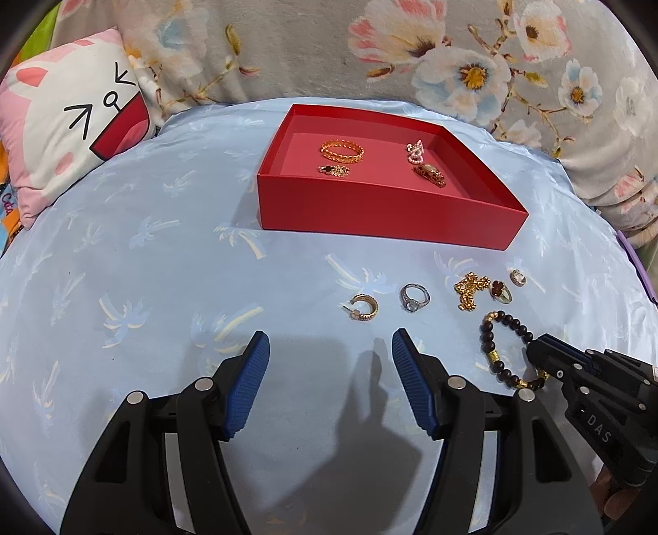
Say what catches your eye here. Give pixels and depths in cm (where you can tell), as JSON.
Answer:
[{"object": "silver ring", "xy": [414, 297]}, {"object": "red box", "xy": [383, 210], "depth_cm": 18.2}, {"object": "hoop earring", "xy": [364, 308]}, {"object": "gold bangle", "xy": [342, 150]}, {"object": "gold chain", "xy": [469, 288]}, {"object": "watch", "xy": [430, 175], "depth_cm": 28.5}]

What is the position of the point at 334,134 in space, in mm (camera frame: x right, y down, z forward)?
(9, -203, 351)

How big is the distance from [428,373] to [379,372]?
0.167ft

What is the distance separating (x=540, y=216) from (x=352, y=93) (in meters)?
0.411

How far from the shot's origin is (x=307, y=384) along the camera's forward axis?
119 millimetres

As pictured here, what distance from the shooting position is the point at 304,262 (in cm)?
17.6

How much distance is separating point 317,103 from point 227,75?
0.650 feet

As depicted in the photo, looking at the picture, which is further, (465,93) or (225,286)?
(465,93)

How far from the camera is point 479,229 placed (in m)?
0.195

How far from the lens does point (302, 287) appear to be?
16.1 centimetres

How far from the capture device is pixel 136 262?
0.157m

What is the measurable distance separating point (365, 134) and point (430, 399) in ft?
1.232

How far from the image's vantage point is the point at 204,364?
11.8 cm

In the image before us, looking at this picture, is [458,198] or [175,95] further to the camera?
[175,95]

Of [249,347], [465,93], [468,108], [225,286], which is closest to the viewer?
[249,347]

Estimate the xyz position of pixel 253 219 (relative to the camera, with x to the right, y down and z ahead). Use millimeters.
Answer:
(-63, -40, 204)

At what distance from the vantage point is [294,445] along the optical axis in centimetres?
9.7

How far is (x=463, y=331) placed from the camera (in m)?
0.149
